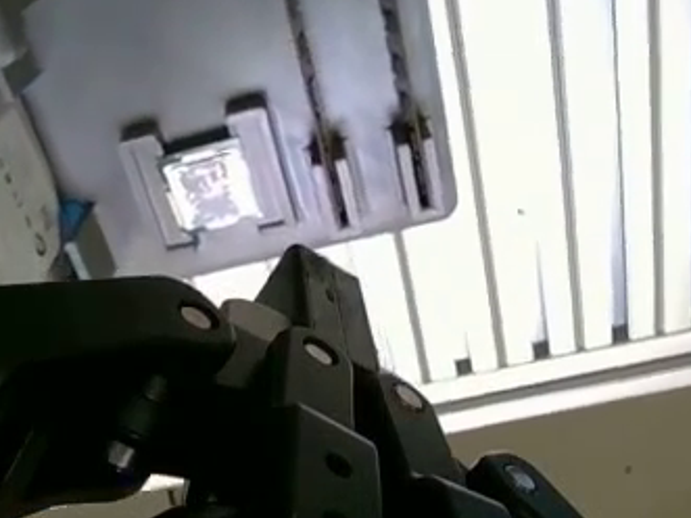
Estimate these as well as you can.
**Question:** which is deeper point (5,381) or point (122,180)
**Answer:** point (122,180)

**Question:** For this image, is the camera closer to point (374,393) or not, when compared with point (458,293)?
**Answer:** yes

**Question:** Compute the norm of the vector from point (122,180) to point (458,293). Answer in metres. Leave out the unit.
**Answer:** 0.168

